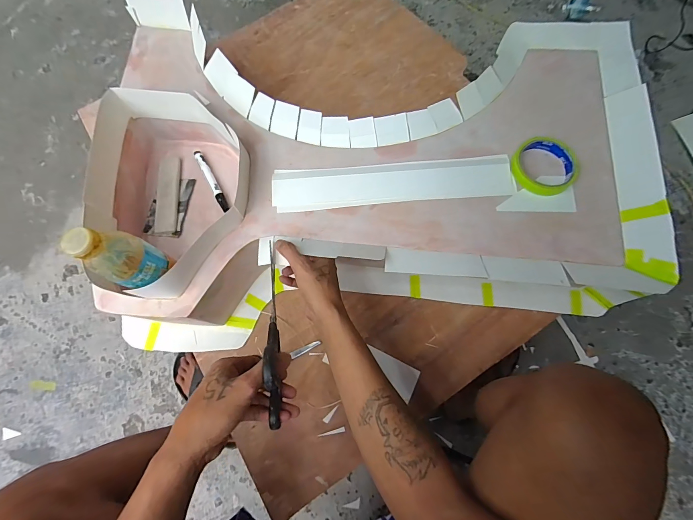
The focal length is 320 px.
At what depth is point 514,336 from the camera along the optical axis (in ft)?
1.764

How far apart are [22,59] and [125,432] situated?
136.0 cm

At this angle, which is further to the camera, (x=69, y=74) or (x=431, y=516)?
(x=69, y=74)

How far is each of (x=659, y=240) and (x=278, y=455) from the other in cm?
63.5

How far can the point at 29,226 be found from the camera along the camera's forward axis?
92.7 cm

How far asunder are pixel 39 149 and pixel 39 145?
0.021m

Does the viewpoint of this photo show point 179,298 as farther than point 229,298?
No

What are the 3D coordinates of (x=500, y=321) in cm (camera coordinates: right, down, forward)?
(27.0, 10.7, 55.2)

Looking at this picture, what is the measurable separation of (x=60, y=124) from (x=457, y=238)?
1298 mm

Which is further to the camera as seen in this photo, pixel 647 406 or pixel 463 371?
pixel 463 371

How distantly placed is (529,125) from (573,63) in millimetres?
145

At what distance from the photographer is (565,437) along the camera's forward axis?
0.829 feet

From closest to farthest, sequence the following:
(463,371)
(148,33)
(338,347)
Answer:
(338,347)
(463,371)
(148,33)

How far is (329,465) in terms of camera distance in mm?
494

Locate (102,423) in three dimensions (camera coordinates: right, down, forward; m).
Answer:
(-0.579, 0.388, 0.749)

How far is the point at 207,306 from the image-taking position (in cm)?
48.4

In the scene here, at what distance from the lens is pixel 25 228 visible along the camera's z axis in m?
0.925

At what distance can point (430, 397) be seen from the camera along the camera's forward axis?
0.522m

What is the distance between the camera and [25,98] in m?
1.092

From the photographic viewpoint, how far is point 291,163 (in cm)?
51.3

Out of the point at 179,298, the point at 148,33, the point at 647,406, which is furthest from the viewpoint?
the point at 148,33

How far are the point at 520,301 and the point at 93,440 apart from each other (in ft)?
3.209

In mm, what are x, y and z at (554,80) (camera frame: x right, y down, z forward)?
(352, -304, 533)
